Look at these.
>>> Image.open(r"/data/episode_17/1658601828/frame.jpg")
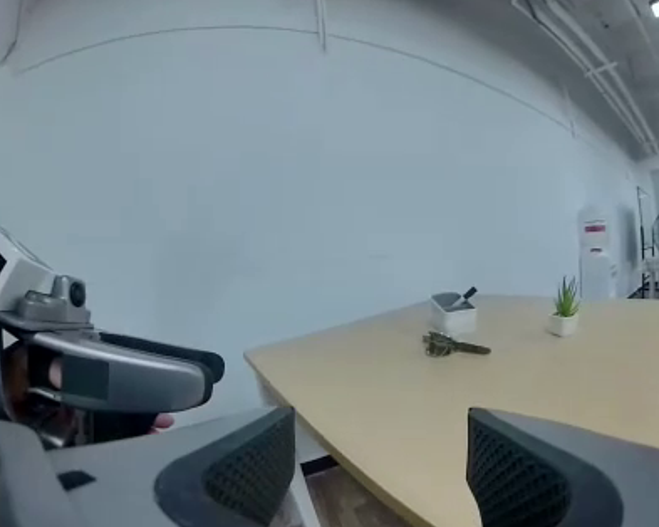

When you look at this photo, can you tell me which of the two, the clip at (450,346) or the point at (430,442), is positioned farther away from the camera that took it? the clip at (450,346)
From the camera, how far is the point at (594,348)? 30.8 cm
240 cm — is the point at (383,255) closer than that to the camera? yes
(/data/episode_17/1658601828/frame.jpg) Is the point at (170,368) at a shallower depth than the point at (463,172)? yes
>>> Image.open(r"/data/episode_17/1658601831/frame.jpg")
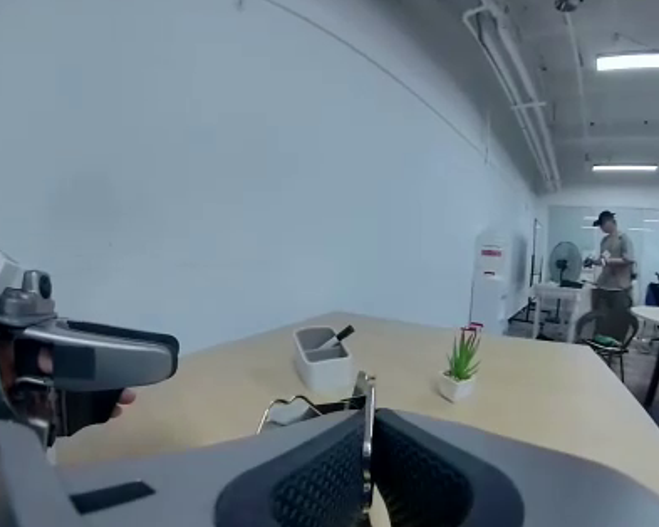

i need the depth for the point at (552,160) 317.1 cm
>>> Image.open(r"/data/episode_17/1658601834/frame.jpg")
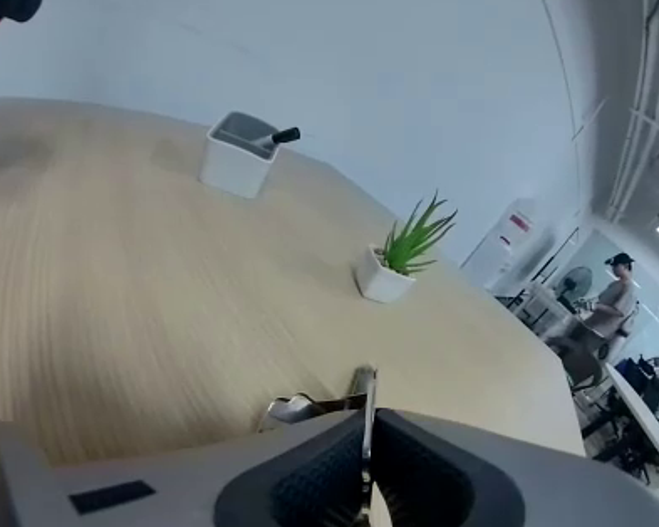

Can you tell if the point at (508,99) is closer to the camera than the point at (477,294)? no
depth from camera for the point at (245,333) 17.7 cm
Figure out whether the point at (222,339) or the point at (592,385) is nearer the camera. the point at (222,339)
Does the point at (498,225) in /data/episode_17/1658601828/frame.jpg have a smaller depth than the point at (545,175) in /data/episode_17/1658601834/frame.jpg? yes
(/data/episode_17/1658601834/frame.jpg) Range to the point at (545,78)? 110.2 cm
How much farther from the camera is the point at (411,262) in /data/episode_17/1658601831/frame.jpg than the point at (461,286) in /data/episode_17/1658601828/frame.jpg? 34.0 cm
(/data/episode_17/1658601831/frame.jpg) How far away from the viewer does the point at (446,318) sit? 198.2 cm
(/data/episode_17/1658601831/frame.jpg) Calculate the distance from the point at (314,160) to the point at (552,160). 452.4 cm
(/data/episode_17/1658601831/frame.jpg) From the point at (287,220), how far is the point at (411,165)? 100.2 cm
